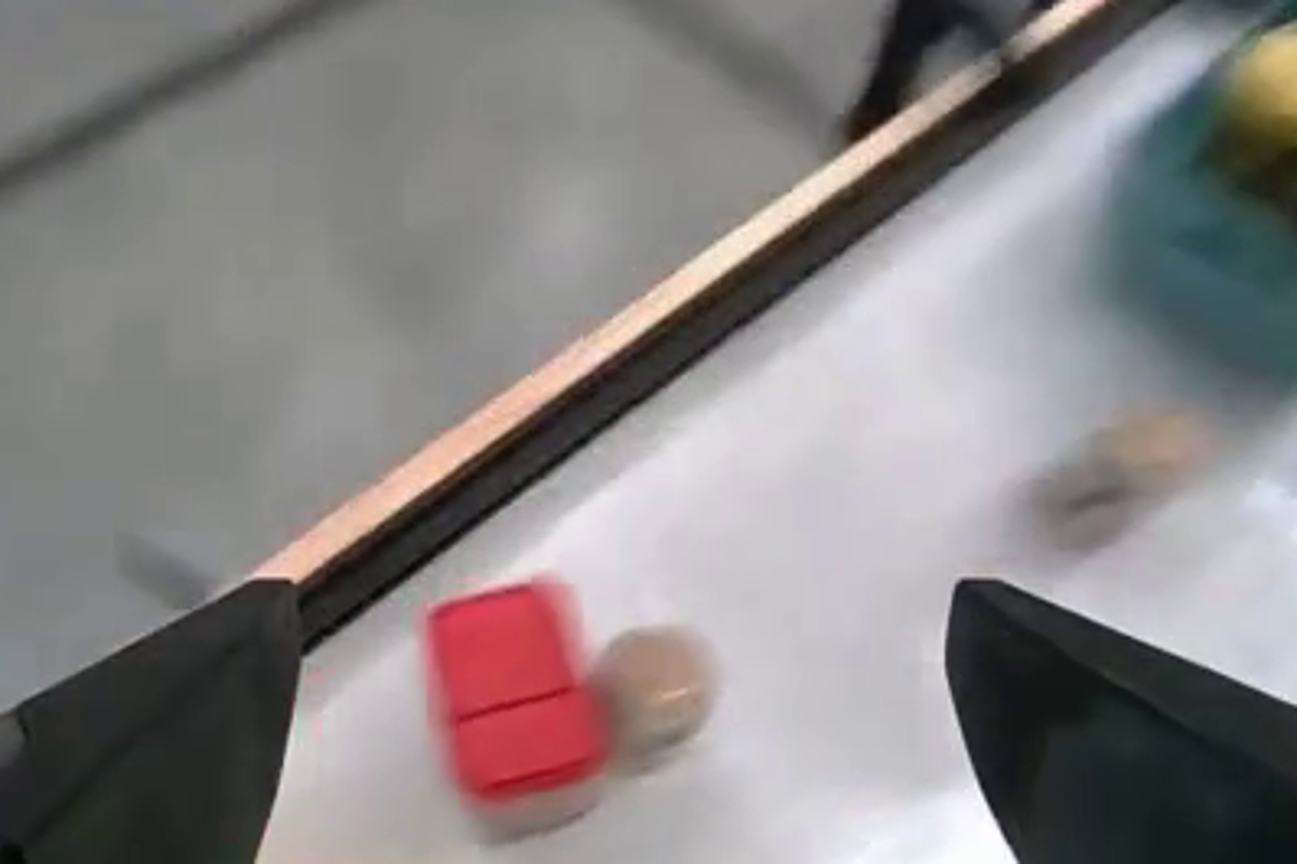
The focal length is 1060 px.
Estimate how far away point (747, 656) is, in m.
0.415
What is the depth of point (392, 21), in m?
1.876
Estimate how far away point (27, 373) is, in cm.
153.7
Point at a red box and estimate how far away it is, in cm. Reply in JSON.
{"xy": [506, 692], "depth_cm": 32.6}
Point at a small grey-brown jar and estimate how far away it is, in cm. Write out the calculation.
Location: (653, 689)
Opposite edges: (642, 627), (669, 748)
Span in the image = sqrt((669 - 642)^2 + (748 - 627)^2) = 124 px
True span: about 4.2 cm
Depth = focal length * true span / span in the image = 1060 * 4.2 / 124 = 35.9 cm
